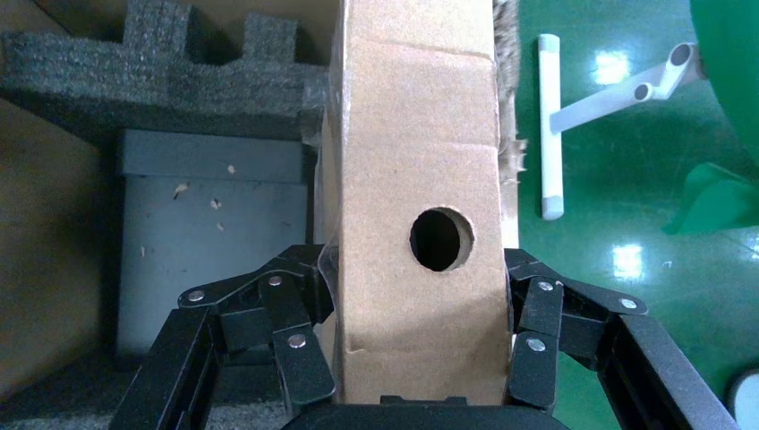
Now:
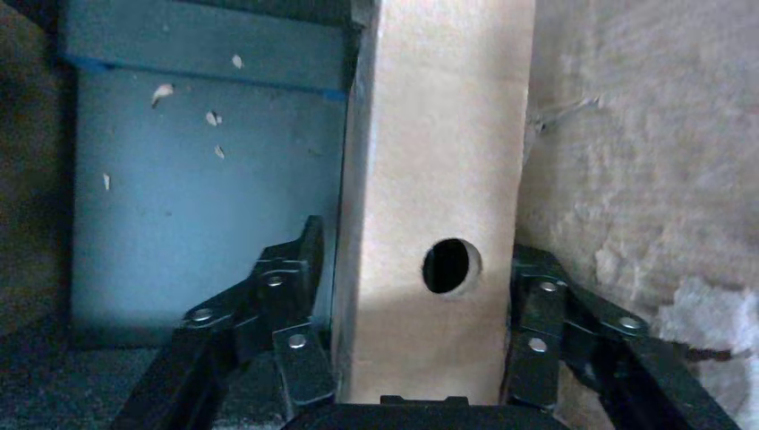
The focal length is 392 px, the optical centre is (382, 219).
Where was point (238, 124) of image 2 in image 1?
[232, 207]
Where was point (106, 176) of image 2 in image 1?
[142, 247]
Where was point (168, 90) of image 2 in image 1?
[184, 187]
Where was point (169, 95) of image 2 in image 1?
[185, 190]
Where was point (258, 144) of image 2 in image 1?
[246, 220]
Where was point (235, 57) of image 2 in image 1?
[230, 166]
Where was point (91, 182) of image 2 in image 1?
[132, 251]
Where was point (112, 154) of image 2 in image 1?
[146, 232]
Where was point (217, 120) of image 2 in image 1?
[218, 205]
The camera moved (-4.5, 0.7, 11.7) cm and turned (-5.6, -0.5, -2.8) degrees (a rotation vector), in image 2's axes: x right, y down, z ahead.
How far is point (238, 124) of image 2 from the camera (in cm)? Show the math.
Match in image 1: (232, 207)
Lens distortion: small
With the camera's turn undone = (232, 207) rotated by (5.6, 0.5, 2.8) degrees = (236, 161)
Shift in y = 161 - 124 = 37 px
Pixels from centre = 161 - 219 = -58 px
Depth = (focal length * move down - pixels from centre * move ahead) / shift = (392 * 0.7 - (-58) * 11.7) / 37 = (274.4 - (-678.6)) / 37 = 953 / 37 = 25.8 cm
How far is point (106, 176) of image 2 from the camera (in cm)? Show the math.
Match in image 1: (142, 247)
Lens distortion: small
With the camera's turn undone = (142, 247) rotated by (5.6, 0.5, 2.8) degrees = (147, 197)
Shift in x = 147 - 106 = 41 px
Pixels from centre = 147 - 382 = -235 px
Depth = (focal length * move right - pixels from centre * move ahead) / shift = (392 * (-4.5) - (-235) * 11.7) / 41 = (-1764 - (-2749.5)) / 41 = 985.5 / 41 = 24.0 cm
